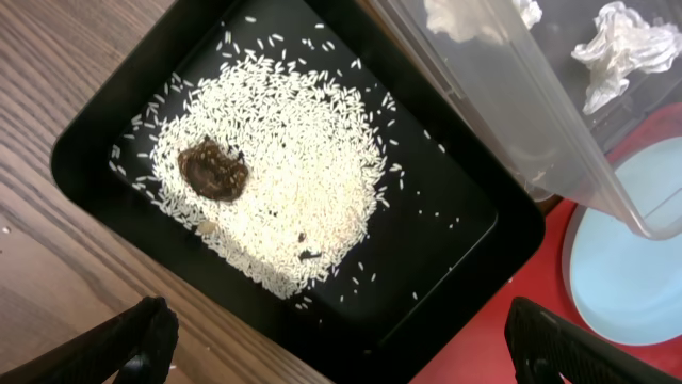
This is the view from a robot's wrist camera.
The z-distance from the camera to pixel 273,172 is 24 centimeters.
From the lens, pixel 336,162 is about 24 centimeters away.
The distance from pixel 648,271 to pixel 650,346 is 9 centimeters.
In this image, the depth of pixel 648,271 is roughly 32 centimeters.
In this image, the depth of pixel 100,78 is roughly 21 centimeters.
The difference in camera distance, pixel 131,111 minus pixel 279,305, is -5 centimeters.
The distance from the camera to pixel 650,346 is 34 centimeters.
